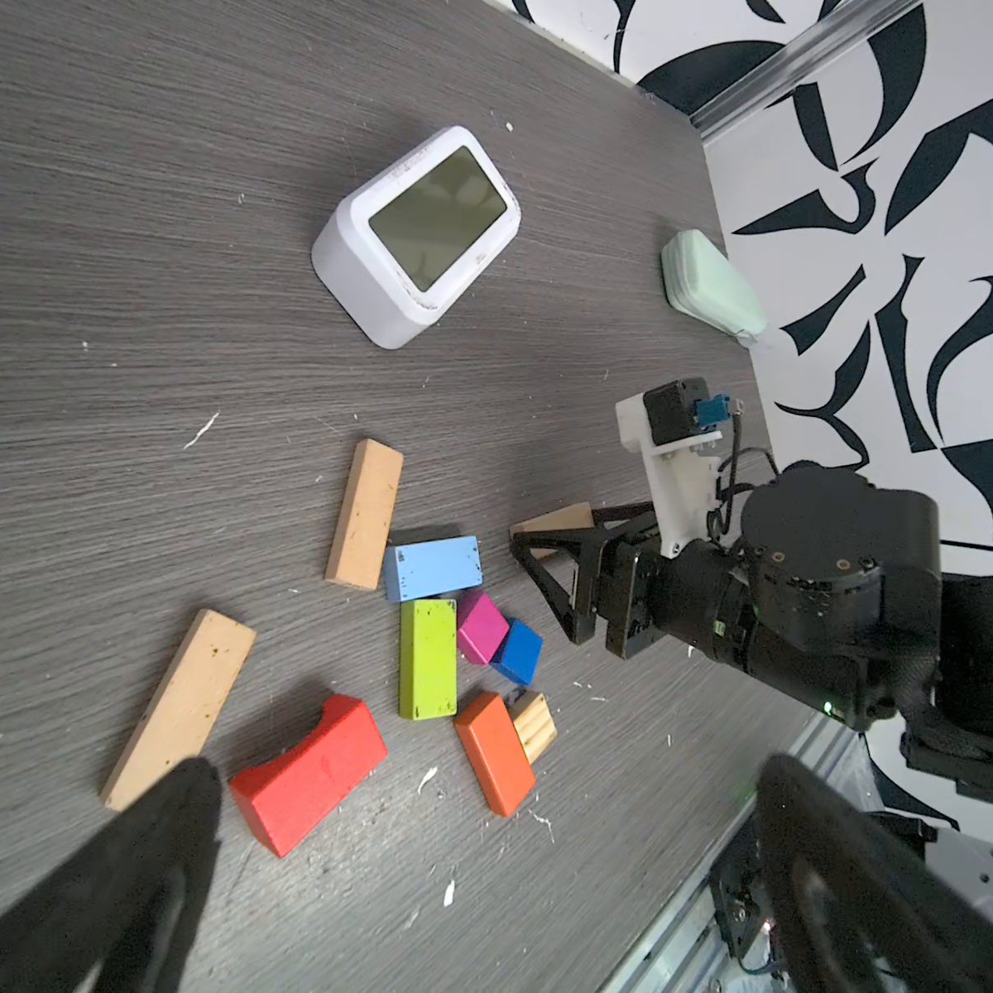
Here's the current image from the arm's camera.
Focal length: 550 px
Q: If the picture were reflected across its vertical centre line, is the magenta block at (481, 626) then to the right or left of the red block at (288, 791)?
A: left
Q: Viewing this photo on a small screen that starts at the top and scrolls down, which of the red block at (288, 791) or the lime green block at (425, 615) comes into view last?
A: the red block
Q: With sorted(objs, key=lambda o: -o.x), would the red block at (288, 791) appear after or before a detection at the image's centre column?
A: after
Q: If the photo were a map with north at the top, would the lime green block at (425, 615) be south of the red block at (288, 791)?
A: no
